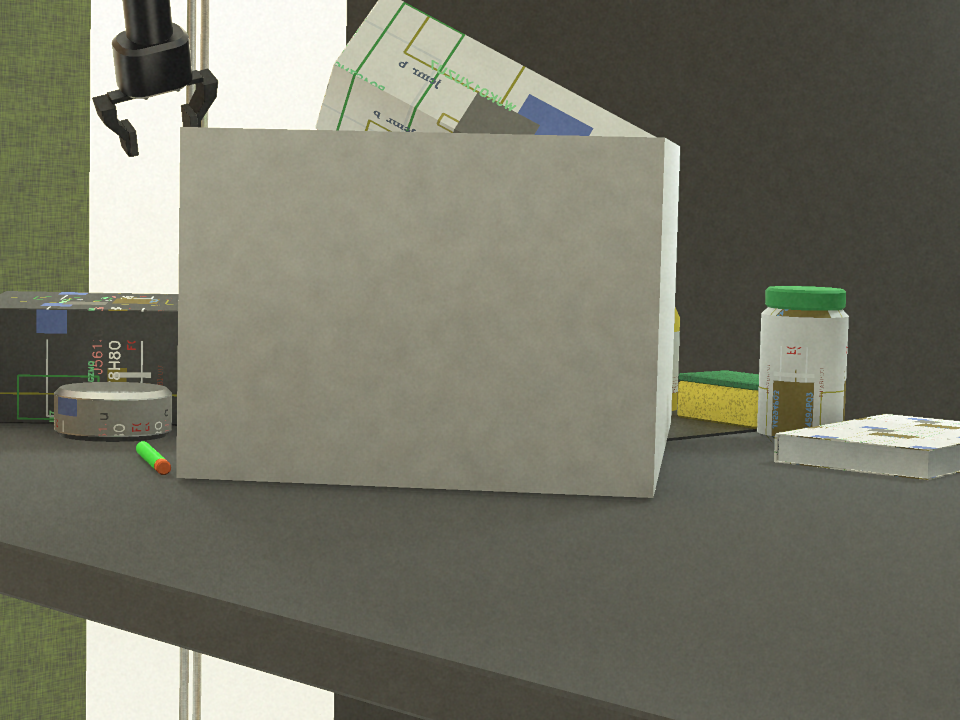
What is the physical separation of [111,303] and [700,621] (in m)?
0.810

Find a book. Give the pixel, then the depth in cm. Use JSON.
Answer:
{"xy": [876, 446], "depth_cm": 142.3}

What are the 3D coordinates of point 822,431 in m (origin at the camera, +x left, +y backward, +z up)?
(-0.244, -1.484, -0.051)

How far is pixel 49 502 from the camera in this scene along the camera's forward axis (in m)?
1.222

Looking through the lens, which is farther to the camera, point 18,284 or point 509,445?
point 18,284

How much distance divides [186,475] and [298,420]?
8.1 cm

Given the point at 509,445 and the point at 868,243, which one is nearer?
the point at 509,445

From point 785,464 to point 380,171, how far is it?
0.378m

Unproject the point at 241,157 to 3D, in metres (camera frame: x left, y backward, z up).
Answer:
(0.148, -1.292, 0.125)

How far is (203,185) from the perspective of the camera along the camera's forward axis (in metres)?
1.296

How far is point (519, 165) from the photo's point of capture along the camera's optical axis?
127.2 centimetres

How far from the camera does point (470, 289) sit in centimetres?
128.2

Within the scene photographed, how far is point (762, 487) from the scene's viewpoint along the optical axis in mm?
1349

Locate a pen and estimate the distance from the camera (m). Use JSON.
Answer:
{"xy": [153, 458], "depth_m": 1.358}

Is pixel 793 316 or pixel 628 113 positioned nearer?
pixel 793 316

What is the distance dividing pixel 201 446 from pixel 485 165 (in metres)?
0.251

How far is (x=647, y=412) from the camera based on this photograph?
1.276m

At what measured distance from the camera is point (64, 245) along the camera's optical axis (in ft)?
9.558

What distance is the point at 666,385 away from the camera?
1.497m
